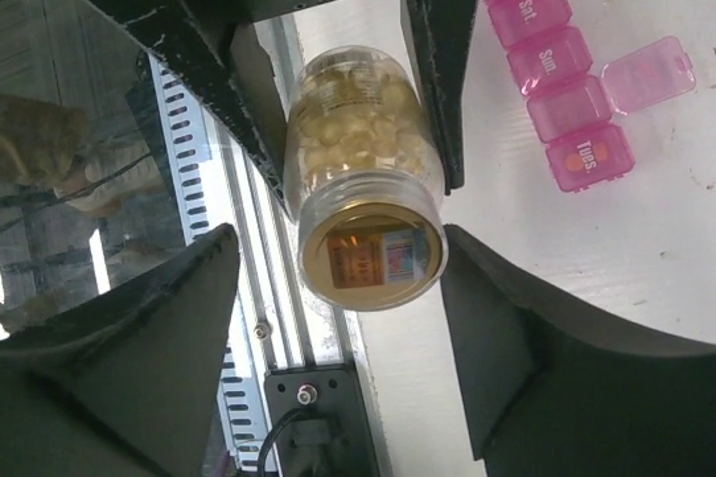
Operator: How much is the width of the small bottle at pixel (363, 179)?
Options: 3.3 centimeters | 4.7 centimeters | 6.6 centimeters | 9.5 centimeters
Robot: 4.7 centimeters
